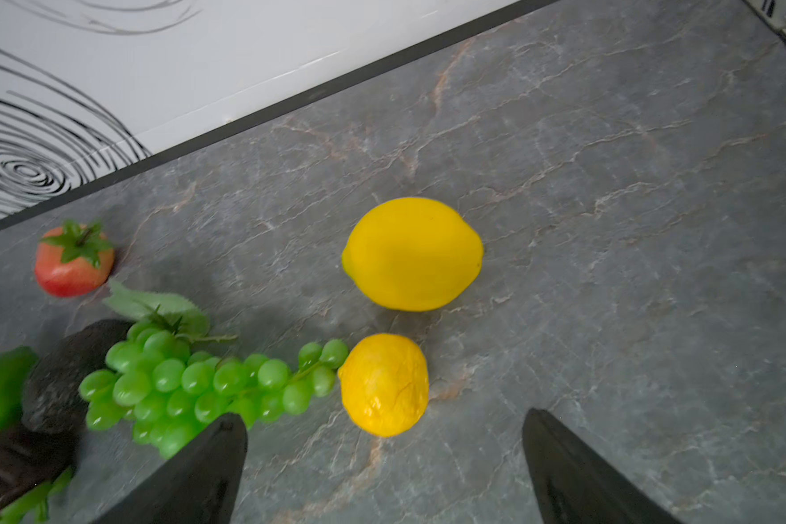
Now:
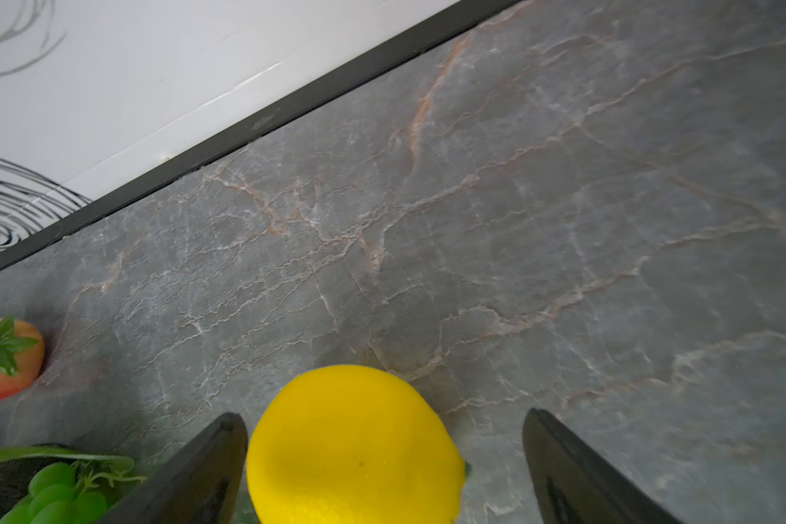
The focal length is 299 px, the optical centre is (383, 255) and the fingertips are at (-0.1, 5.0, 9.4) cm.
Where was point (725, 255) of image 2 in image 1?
[617, 148]
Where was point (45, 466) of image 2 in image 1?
[138, 322]
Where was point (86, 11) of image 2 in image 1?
out of view
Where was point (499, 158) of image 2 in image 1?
[492, 105]
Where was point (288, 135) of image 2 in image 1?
[344, 97]
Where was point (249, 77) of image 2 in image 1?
[314, 59]
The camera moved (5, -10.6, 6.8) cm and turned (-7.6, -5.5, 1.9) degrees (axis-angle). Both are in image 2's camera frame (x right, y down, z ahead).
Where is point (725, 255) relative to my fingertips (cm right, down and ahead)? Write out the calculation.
Same point in image 1: (617, 148)
Lens distortion: small
Corrected for the turn = (617, 148) rotated by (7.6, 5.5, -1.9) degrees = (680, 79)
Disparity in y = 79 − 255 = -176 px
Pixels from centre = 79 − 255 = -176 px
Depth = (focal length × move down − pixels from centre × move ahead) ÷ disparity = (299 × (-10.6) − (-176) × 6.8) ÷ (-176) = (-3169.4 − (-1196.8)) ÷ (-176) = -1972.6 ÷ (-176) = 11.2 cm
Right of the camera = (x − centre x) × depth ÷ focal length = (725 − 383) × 11.2 ÷ 299 = 12.8 cm
Down from the camera = (y − centre y) × depth ÷ focal length = (255 − 255) × 11.2 ÷ 299 = 0.0 cm
From the fingertips = (right, down, depth) − fingertips = (12.8, 0.0, 11.2) − (-0.1, 5.0, 9.4) = (12.9, -5.0, 1.8) cm
Would the fingertips close on that exact spot? no
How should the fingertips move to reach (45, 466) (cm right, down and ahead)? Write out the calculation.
Same point in image 1: (138, 322)
Lens distortion: small
Corrected for the turn = (138, 322) rotated by (7.6, 5.5, -1.9) degrees = (188, 285)
Disparity in y = 285 − 466 = -181 px
Pixels from centre = 285 − 255 = 30 px
Depth = (focal length × move down − pixels from centre × move ahead) ÷ disparity = (299 × (-10.6) − 30 × 6.8) ÷ (-181) = (-3169.4 − 204) ÷ (-181) = -3373.4 ÷ (-181) = 18.6 cm
Right of the camera ≈ -21.1 cm
Down from the camera ≈ 12.3 cm
From the fingertips = (right, down, depth) − fingertips = (-21.1, 12.3, 18.6) − (-0.1, 5.0, 9.4) = (-21.0, 7.3, 9.2) cm
Would the fingertips close on that exact spot? no
